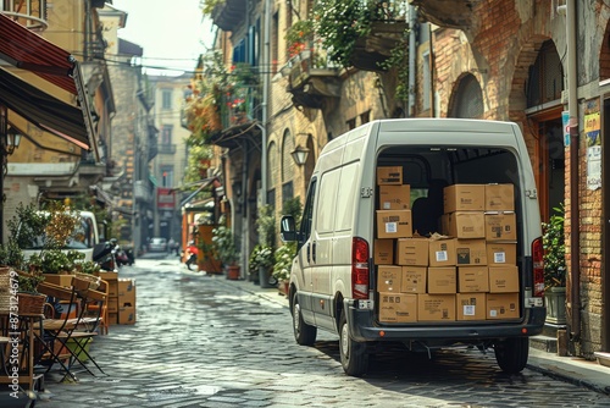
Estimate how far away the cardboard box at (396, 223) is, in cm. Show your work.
Edge pixels: (376, 223), (412, 223)
Real span ≈ 33.3 cm
Span in the image = 412 - 376 = 36 px
Focal length ≈ 1100 px
Distance = focal length * real span / span in the image = 1100 * 33.3 / 36 = 1017.5 cm
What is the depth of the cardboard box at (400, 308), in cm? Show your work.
Edge pixels: (378, 307), (417, 307)
Real span ≈ 35.6 cm
Span in the image = 417 - 378 = 39 px
Distance = focal length * real span / span in the image = 1100 * 35.6 / 39 = 1004.1 cm
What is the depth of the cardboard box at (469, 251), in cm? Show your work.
Edge pixels: (456, 252), (486, 252)
Real span ≈ 28.6 cm
Span in the image = 486 - 456 = 30 px
Distance = focal length * real span / span in the image = 1100 * 28.6 / 30 = 1048.7 cm
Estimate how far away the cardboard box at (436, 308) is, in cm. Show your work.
Edge pixels: (417, 308), (455, 308)
Real span ≈ 34.9 cm
Span in the image = 455 - 417 = 38 px
Distance = focal length * real span / span in the image = 1100 * 34.9 / 38 = 1010.3 cm
